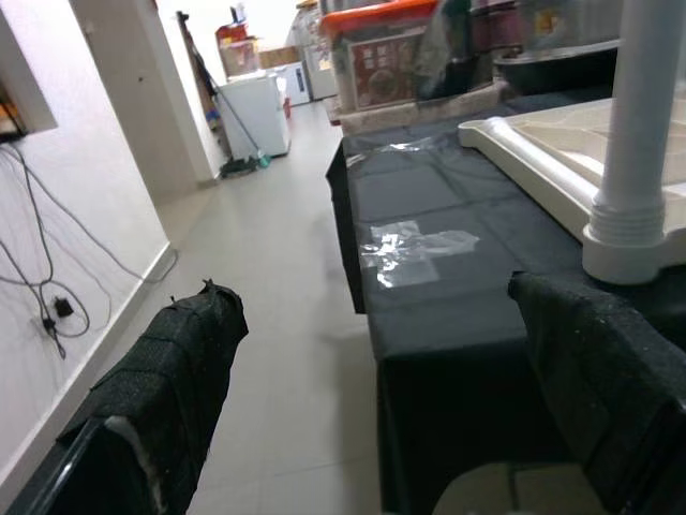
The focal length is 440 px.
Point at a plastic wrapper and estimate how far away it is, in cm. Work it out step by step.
Position in the image: (401, 252)
Edges: (361, 261), (477, 241)
Size in the image = √((477 − 361)² + (261 − 241)²) = 118 px
True size ≈ 12.2 cm
Distance from the camera = focal length × true size ÷ size in the image = 440 × 12.2 ÷ 118 = 45.5 cm
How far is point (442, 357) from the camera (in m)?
0.308
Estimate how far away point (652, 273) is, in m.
0.340
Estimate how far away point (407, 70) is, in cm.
129.4
